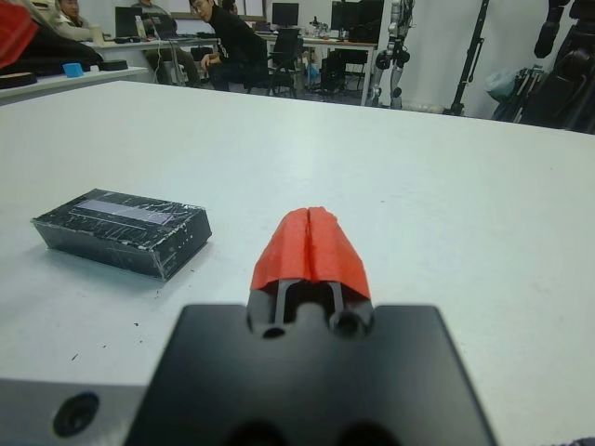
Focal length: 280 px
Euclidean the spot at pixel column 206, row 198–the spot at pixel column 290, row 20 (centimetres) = 371
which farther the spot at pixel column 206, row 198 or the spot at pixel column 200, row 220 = spot at pixel column 206, row 198
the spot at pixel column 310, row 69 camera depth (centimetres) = 305
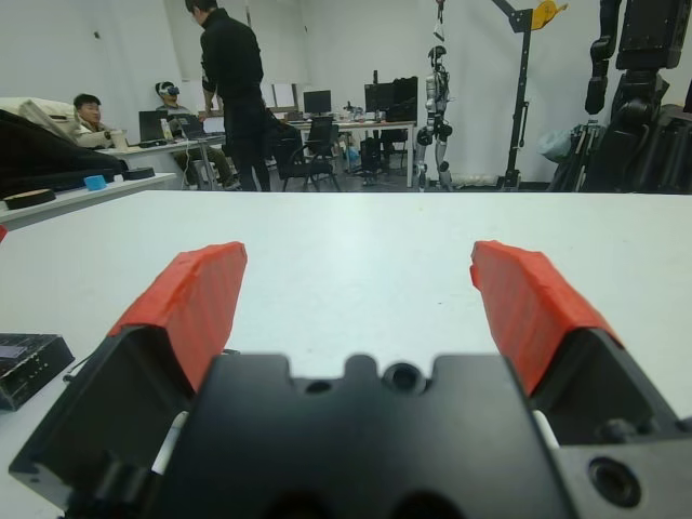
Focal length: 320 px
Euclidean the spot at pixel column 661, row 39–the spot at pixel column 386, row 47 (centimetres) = 296
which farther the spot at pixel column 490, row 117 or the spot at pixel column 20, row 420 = spot at pixel column 490, row 117
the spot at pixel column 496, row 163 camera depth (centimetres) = 294
